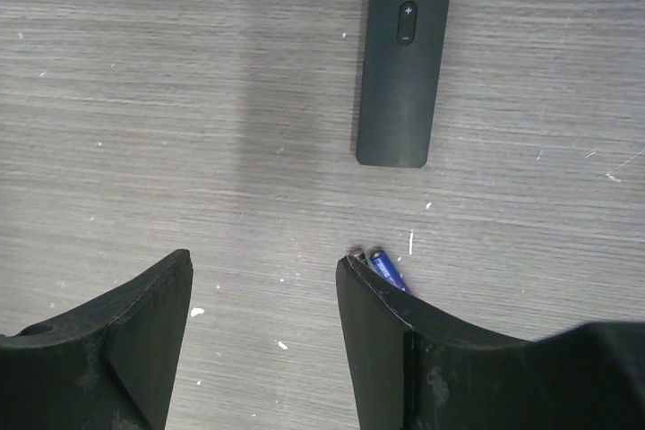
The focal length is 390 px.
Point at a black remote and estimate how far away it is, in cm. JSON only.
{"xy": [401, 81], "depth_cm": 20.1}
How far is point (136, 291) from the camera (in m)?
0.100
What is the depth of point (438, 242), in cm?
23.5
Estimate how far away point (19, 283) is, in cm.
29.4
